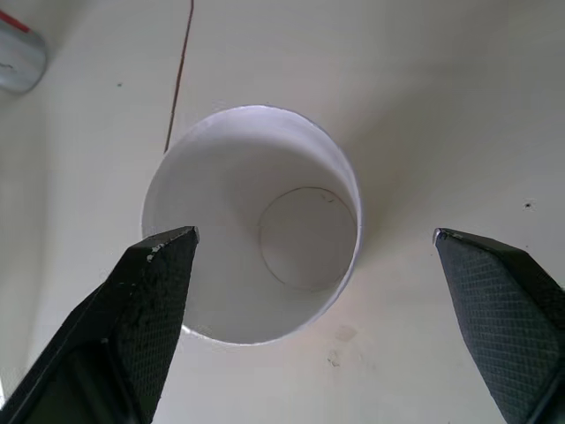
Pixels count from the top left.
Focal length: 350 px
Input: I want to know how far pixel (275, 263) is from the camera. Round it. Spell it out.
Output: Nineteen centimetres.
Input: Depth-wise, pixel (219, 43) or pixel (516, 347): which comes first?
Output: Pixel (516, 347).
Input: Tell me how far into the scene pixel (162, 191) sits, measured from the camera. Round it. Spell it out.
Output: Thirteen centimetres.
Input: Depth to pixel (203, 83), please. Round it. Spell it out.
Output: Twenty-one centimetres.
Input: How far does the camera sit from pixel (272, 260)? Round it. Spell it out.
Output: Nineteen centimetres.
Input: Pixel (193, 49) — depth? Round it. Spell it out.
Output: Twenty-two centimetres.
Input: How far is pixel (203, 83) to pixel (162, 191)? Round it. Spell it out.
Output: Eleven centimetres.
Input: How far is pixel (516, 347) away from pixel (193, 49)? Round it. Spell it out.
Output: Twenty-two centimetres.
